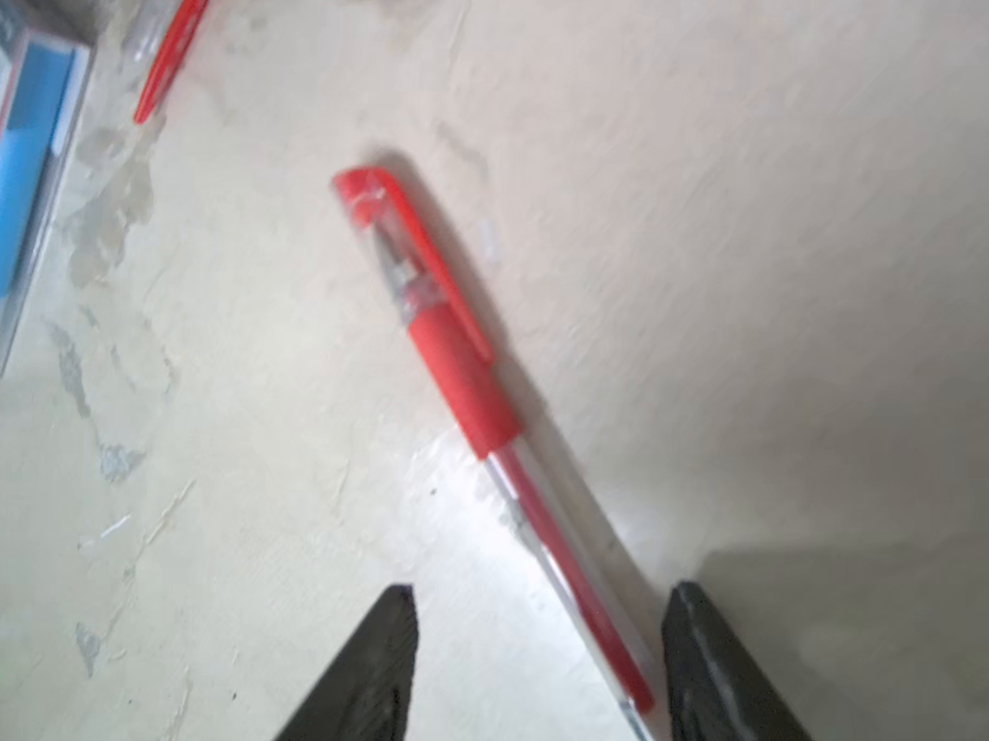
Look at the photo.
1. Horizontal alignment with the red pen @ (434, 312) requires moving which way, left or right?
left
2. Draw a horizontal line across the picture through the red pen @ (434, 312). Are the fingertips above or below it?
below
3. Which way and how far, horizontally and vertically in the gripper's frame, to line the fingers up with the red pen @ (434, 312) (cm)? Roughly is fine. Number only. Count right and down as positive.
(-2, -4)
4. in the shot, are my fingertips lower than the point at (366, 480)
yes
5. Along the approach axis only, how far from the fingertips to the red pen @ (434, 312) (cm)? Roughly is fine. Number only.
4
